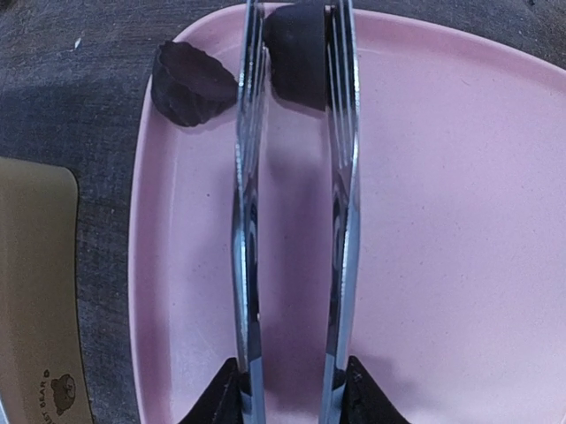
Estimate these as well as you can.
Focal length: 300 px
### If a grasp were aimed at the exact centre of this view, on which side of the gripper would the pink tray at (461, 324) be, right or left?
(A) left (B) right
B

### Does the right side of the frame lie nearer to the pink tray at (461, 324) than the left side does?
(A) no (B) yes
B

